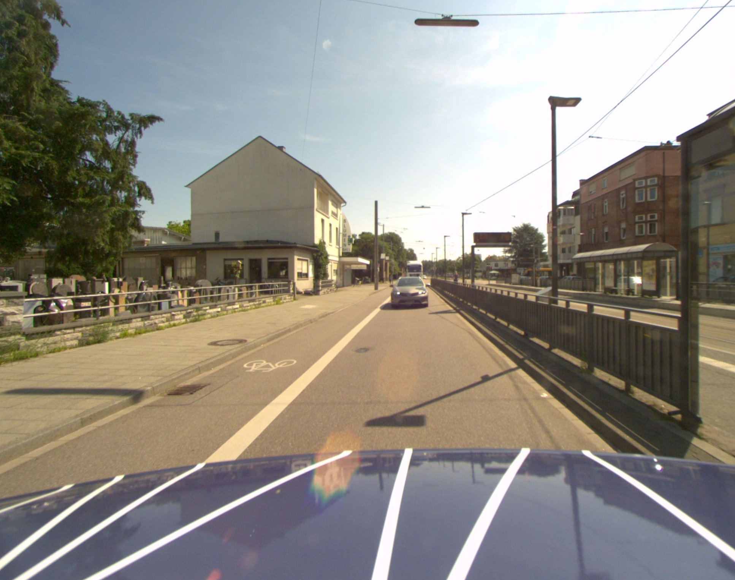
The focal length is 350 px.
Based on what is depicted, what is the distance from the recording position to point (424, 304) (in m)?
16.5

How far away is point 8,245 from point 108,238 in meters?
1.89

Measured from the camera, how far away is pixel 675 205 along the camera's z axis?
30809 mm

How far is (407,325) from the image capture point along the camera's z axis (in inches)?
446

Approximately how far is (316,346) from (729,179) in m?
7.75

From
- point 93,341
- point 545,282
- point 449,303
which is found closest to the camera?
point 93,341

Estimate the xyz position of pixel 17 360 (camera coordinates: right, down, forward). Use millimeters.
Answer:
(-5772, 1160, 6610)

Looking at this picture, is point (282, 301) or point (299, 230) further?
point (299, 230)

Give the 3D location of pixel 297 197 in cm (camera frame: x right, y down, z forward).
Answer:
(-594, -811, 3078)

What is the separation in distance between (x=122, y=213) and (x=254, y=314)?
5.30m

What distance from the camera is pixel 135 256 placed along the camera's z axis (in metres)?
29.1

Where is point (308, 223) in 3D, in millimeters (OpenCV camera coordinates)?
(-4909, -5759, 30453)

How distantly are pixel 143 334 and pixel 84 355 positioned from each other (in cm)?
166

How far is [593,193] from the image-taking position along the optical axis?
41.8 meters

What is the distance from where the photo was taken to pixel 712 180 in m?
2.49

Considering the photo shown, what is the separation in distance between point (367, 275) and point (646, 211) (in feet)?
128

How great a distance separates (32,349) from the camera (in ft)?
22.4

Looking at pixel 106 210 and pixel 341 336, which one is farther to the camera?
pixel 106 210

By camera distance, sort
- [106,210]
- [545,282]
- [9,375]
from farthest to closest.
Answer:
1. [545,282]
2. [106,210]
3. [9,375]

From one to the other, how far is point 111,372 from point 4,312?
1.98 meters

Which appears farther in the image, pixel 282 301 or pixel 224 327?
pixel 282 301

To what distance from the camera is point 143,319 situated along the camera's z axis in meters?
9.43

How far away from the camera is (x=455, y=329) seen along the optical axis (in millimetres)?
9721
